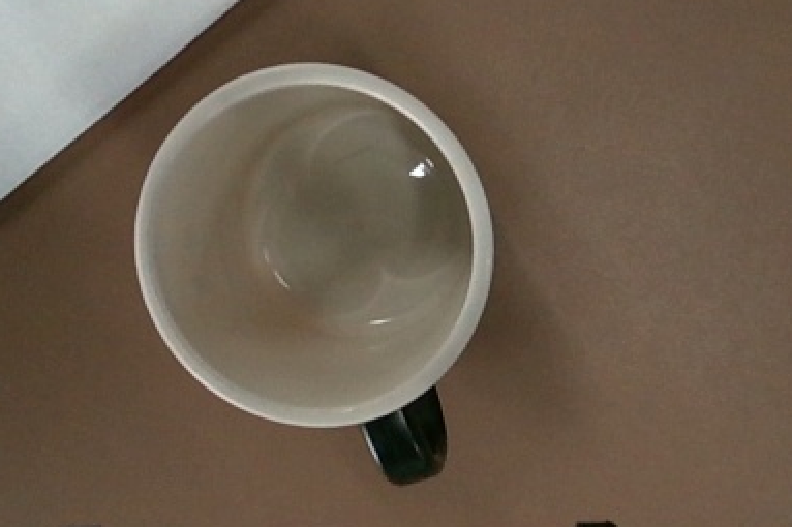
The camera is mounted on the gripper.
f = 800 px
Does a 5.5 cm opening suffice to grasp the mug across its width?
No
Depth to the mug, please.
Its depth is about 29.3 cm.
